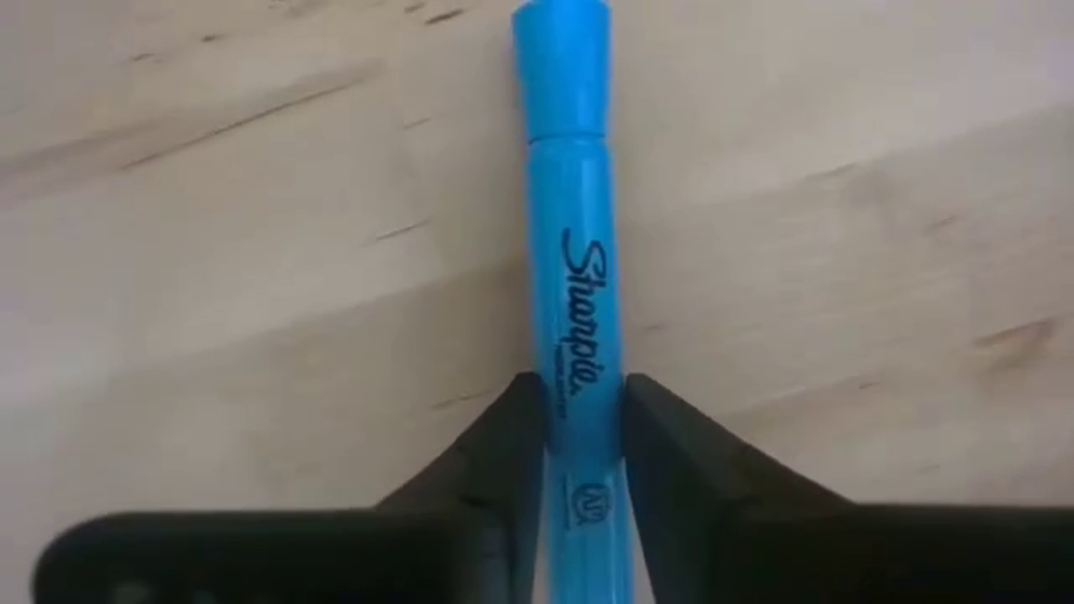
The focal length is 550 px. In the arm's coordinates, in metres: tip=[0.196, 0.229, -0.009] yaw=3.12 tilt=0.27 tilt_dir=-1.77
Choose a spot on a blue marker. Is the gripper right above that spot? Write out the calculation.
Blue marker: pixel (561, 26)
Where the gripper would land: (586, 397)
Error right in the image ≈ -0.006 m
Error up in the image ≈ 0.069 m
Image right, in the arm's axes = (cos(yaw), sin(yaw)) = (cos(3.12), sin(3.12)) = (-1.000, 0.022)
Image up, in the arm's axes = (-sin(yaw), cos(yaw)) = (-0.022, -1.000)
Move = error right * image right + error up * image up = -0.006 * (-1.000, 0.022) + 0.069 * (-0.022, -1.000) = (0.004, -0.069) m
New position = tip + move = (0.196, 0.229) + (0.004, -0.069) = (0.200, 0.160) m
Length of the move = sqrt(0.004^2 + (-0.069)^2) = 0.069 m
Lined up (within 0.02 m)? 0.069 >= 0.02, so no
